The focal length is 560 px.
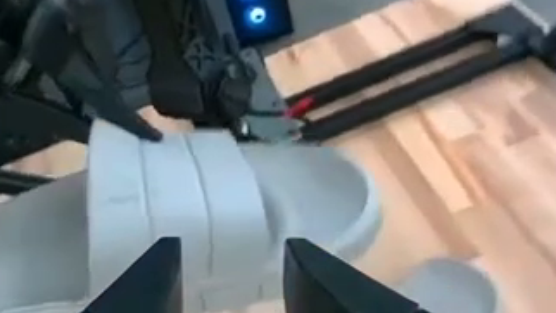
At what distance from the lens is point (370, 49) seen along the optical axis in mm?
763

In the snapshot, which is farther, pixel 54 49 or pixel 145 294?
pixel 54 49

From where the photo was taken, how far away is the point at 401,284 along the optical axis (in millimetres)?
543

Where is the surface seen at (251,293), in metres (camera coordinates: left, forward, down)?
(0.013, 0.257, 0.062)

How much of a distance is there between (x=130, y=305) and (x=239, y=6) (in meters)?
1.999

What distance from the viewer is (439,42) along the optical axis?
720mm

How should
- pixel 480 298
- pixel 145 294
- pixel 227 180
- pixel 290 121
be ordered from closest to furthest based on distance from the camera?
pixel 145 294 → pixel 227 180 → pixel 480 298 → pixel 290 121

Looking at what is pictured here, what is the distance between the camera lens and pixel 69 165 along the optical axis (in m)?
0.743

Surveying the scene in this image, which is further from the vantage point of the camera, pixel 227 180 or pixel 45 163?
pixel 45 163

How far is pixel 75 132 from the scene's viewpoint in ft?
0.891

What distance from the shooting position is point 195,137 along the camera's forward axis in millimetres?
280

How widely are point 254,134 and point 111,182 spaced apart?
42.1 cm

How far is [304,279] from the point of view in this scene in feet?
0.292

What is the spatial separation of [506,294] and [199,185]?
373 mm

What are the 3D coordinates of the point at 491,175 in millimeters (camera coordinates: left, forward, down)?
(-211, 602, 19)

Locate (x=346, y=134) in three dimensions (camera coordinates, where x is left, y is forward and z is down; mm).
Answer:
(-77, 678, -26)

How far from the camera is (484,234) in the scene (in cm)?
56.1

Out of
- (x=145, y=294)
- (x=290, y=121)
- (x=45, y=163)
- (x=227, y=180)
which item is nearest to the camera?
(x=145, y=294)

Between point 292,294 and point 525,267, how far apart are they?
1.611 ft

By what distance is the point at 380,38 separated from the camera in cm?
77.2

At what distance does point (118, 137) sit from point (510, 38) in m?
0.567

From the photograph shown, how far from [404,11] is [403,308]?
2.521 feet
